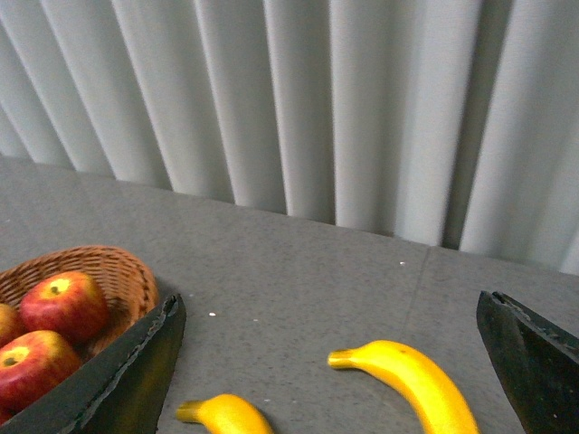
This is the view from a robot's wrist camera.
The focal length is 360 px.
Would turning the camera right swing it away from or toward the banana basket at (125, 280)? Away from.
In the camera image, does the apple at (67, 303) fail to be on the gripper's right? Yes.
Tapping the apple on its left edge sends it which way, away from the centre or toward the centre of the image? Toward the centre.
